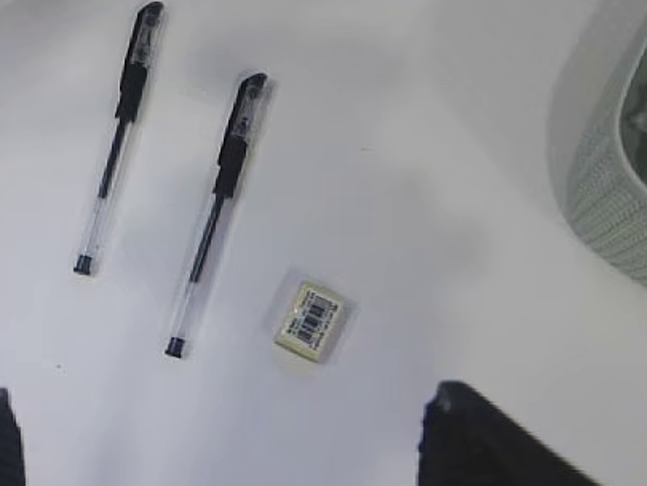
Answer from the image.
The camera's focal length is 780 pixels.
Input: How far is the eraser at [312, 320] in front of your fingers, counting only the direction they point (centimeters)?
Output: 21.2 cm
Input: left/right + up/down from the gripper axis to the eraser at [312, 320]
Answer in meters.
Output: right 0.048 m, down 0.108 m
